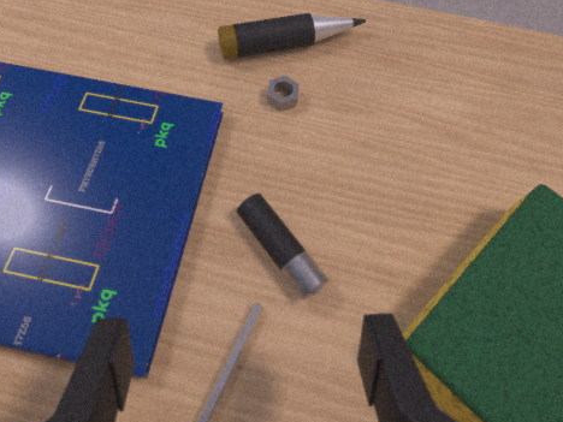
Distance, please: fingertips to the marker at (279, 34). 0.174 meters
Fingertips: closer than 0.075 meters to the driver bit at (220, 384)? Yes
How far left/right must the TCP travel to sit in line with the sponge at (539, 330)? Right: 0.109 meters
